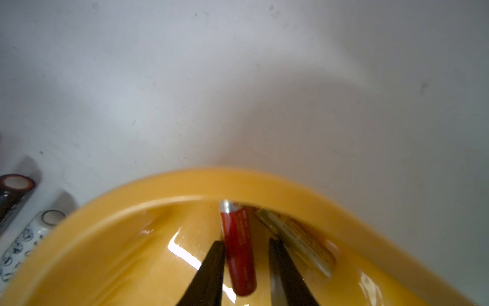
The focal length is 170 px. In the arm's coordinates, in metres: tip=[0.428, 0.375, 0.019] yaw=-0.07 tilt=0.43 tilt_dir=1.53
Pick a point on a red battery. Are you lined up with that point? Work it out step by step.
Red battery: at (238, 252)
Going straight down, the gripper lands at: (244, 250)
Offset right in the image ≈ -0.003 m
Offset up in the image ≈ 0.005 m
Image right, in the arm's axes = (cos(yaw), sin(yaw)) = (cos(-0.07), sin(-0.07)) = (0.998, -0.070)
Image up, in the arm's axes = (-sin(yaw), cos(yaw)) = (0.070, 0.998)
Move = offset right * image right + offset up * image up = -0.003 * (0.998, -0.070) + 0.005 * (0.070, 0.998) = (-0.003, 0.005) m
New position = tip + move = (0.428, 0.375) + (-0.003, 0.005) = (0.425, 0.380) m
Length of the move = sqrt((-0.003)^2 + 0.005^2) = 0.006 m
Lined up (within 0.02 m)? 0.006 < 0.02, so yes
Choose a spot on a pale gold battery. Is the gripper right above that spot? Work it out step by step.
Pale gold battery: at (299, 238)
Going straight down, the gripper lands at: (244, 250)
Offset right in the image ≈ 0.027 m
Offset up in the image ≈ 0.010 m
Image right, in the arm's axes = (cos(yaw), sin(yaw)) = (cos(-0.07), sin(-0.07)) = (0.998, -0.070)
Image up, in the arm's axes = (-sin(yaw), cos(yaw)) = (0.070, 0.998)
Move = offset right * image right + offset up * image up = 0.027 * (0.998, -0.070) + 0.010 * (0.070, 0.998) = (0.028, 0.008) m
New position = tip + move = (0.428, 0.375) + (0.028, 0.008) = (0.456, 0.383) m
Length of the move = sqrt(0.028^2 + 0.008^2) = 0.029 m
Lined up (within 0.02 m)? 0.029 >= 0.02, so no
